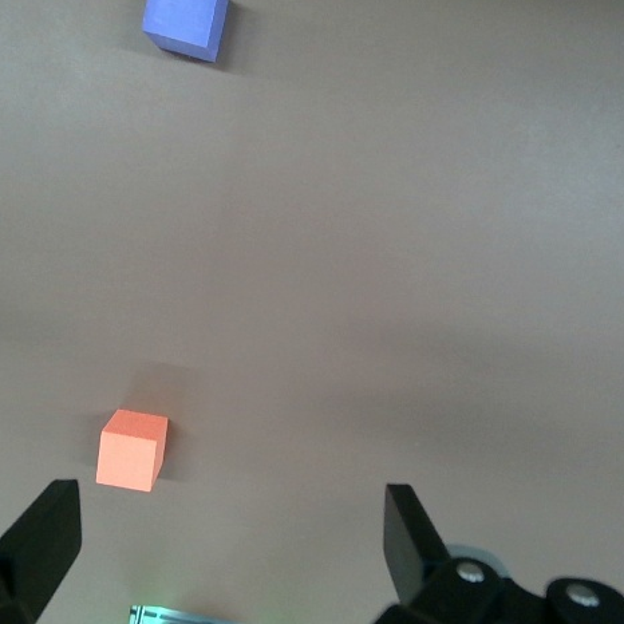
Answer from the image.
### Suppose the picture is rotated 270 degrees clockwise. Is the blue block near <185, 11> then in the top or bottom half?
bottom

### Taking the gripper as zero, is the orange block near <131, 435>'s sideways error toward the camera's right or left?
left

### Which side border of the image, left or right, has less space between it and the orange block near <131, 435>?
left

